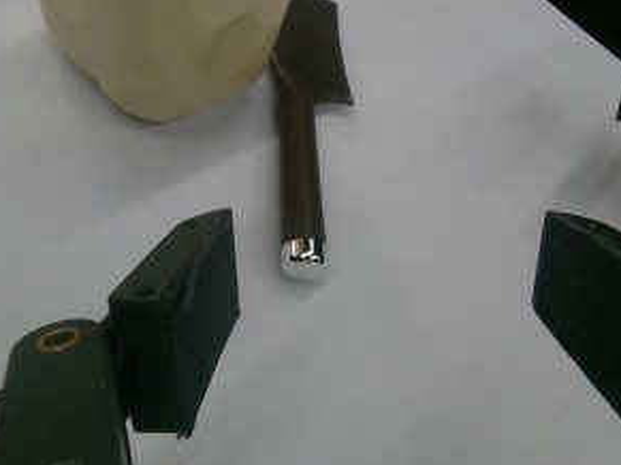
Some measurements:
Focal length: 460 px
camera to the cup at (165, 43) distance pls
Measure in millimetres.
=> The camera is 176 mm from the cup at (165, 43).
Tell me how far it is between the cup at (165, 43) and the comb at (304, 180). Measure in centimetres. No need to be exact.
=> Around 8 cm, point to point.
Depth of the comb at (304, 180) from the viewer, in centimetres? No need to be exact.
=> Estimated at 21 cm.
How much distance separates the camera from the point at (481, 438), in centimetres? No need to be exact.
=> Its depth is about 19 cm.
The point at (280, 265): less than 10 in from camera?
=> yes
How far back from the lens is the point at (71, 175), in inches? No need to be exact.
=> Estimated at 8 in.
